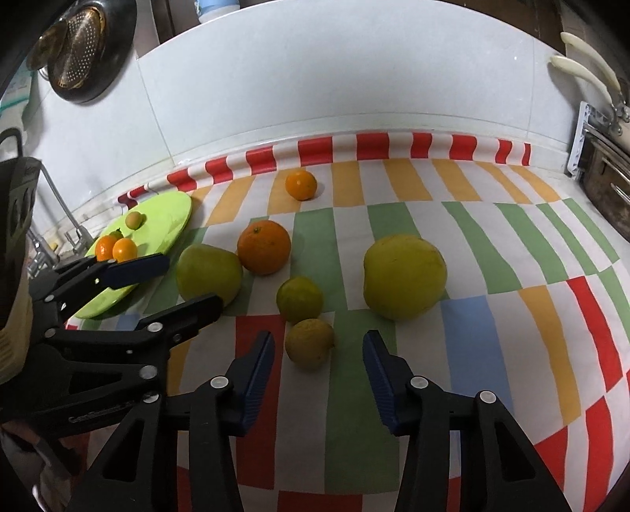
The small yellow fruit @ (309,343) closer than 0.2 meters to the lens? Yes
the table @ (473,355) vs the spot at (455,247), which is further away The spot at (455,247)
How far does the camera sit from the green plate @ (173,220)? A rough figure will do. 0.25 meters
depth of the spot at (182,99)
A rough figure will do. 0.24 meters
